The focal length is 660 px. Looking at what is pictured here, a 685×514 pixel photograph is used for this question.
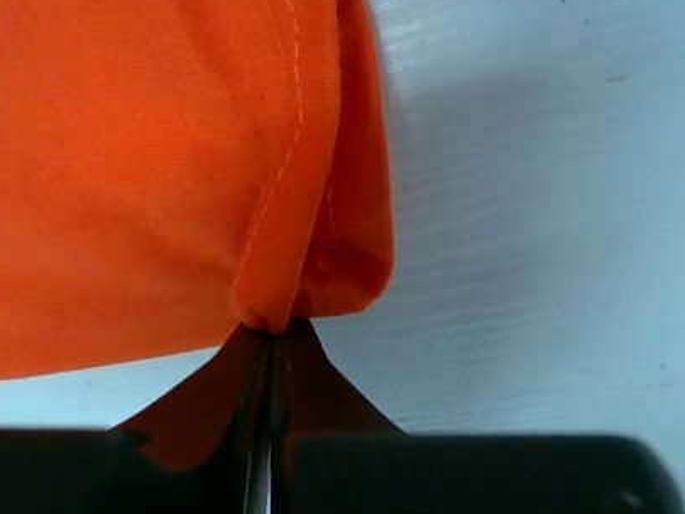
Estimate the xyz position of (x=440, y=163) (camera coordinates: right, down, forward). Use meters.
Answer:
(0.019, -0.018, 0.130)

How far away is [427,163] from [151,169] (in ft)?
0.180

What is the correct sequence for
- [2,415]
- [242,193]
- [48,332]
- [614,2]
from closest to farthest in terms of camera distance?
[614,2], [242,193], [48,332], [2,415]

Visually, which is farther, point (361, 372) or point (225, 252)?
point (361, 372)

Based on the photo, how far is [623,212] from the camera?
0.132 meters

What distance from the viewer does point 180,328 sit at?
15.6cm

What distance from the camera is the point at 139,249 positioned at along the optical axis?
141 mm

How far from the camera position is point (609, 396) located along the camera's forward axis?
0.524 ft

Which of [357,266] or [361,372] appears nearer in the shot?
[357,266]

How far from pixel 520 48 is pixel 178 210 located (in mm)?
72

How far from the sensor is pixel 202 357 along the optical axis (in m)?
0.163

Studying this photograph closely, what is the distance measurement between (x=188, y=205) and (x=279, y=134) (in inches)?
0.98

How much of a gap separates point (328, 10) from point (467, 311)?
0.238ft

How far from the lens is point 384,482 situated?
0.107ft

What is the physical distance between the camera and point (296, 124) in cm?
12.3

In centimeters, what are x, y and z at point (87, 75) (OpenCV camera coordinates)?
(-4.9, -3.5, 12.2)

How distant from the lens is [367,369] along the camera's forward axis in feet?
0.532

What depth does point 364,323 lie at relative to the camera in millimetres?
154

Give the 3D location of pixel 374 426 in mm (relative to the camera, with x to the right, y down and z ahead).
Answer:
(4, 21, 82)

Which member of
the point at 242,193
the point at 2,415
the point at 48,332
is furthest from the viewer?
the point at 2,415

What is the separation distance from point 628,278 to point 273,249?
74 millimetres

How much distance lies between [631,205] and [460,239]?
3.3 centimetres

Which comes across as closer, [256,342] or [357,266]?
[256,342]
